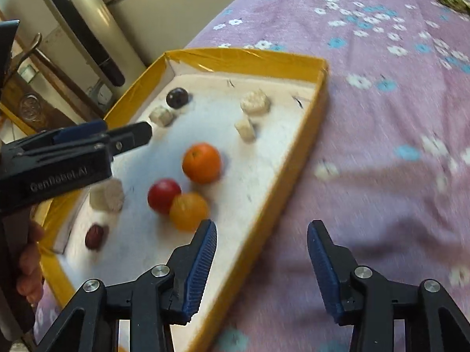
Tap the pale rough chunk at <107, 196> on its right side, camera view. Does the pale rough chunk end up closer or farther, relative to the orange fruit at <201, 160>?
farther
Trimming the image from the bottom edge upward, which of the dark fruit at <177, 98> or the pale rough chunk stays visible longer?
the dark fruit
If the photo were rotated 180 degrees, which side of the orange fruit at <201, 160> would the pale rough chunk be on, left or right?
right
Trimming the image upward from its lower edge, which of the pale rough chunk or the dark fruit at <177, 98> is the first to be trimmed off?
the pale rough chunk
